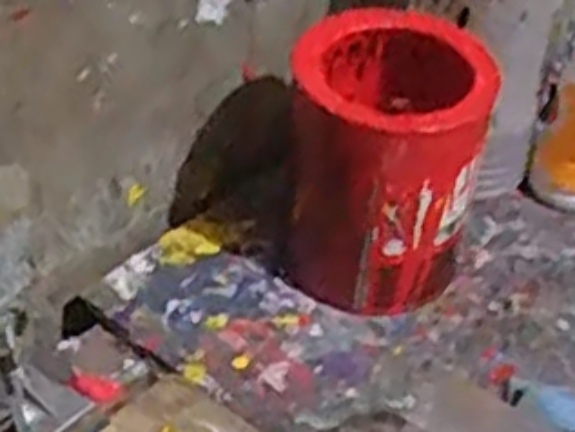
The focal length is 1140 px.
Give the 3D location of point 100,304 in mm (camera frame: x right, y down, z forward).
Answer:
(-108, 51, 659)

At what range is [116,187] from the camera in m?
0.670

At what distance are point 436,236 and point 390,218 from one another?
3.9 centimetres

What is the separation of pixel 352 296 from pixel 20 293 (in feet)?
0.625

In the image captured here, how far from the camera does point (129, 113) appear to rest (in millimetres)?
637

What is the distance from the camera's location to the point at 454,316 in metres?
0.669

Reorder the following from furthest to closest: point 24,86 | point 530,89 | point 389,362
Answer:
point 530,89, point 389,362, point 24,86

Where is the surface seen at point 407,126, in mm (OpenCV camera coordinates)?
(60, -45, 575)

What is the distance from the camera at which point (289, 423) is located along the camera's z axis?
60.2 cm

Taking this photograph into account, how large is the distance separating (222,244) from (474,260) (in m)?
0.157

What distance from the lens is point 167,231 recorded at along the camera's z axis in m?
0.715

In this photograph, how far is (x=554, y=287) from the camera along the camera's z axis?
69.5cm

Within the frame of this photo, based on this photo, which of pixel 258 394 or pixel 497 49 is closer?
pixel 258 394

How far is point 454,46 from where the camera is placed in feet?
2.083

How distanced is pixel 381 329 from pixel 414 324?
0.069 feet

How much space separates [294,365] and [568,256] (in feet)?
0.657

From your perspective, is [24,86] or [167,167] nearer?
[24,86]

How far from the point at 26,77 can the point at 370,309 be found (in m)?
0.235

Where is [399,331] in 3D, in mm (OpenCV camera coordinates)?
(65, 67, 658)

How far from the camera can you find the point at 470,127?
22.37 inches

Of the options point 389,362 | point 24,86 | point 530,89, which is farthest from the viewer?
point 530,89

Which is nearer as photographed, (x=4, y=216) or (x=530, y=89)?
(x=4, y=216)

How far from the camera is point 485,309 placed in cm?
67.5
